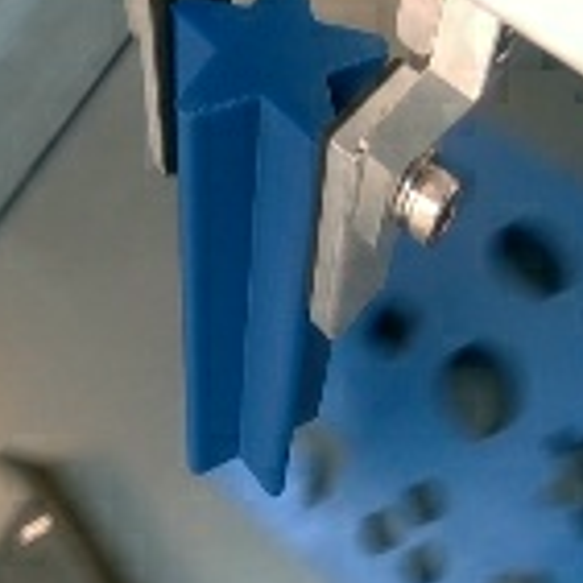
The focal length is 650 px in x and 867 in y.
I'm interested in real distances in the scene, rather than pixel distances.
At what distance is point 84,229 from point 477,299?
0.296m

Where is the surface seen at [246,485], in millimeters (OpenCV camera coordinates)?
(-28, 89, 389)

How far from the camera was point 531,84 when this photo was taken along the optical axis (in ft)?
1.538

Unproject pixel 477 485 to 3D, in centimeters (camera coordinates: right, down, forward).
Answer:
(10.4, 8.3, 37.0)

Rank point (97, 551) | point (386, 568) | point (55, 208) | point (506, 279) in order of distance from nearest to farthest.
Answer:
point (386, 568) → point (506, 279) → point (97, 551) → point (55, 208)

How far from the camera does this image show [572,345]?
0.379m

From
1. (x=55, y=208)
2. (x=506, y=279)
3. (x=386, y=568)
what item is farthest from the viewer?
(x=55, y=208)

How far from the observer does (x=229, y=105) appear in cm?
12.1

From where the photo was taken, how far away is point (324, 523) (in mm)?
379

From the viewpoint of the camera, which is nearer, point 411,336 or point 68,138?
point 411,336

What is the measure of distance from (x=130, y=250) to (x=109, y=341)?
0.055m

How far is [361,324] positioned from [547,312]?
0.346 feet

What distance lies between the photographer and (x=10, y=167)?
1.659ft

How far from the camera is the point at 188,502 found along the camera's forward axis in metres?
0.443

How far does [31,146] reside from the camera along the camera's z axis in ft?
1.671

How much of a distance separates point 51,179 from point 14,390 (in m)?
0.132

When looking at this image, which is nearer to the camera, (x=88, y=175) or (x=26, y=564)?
(x=26, y=564)

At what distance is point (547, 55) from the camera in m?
0.472

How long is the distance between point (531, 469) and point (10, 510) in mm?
360

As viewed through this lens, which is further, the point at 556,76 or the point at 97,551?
the point at 556,76

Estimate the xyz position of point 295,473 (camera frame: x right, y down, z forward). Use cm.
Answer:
(0.2, 8.2, 38.6)

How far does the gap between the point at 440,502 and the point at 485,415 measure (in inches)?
2.62

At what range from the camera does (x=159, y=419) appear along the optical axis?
0.459 m
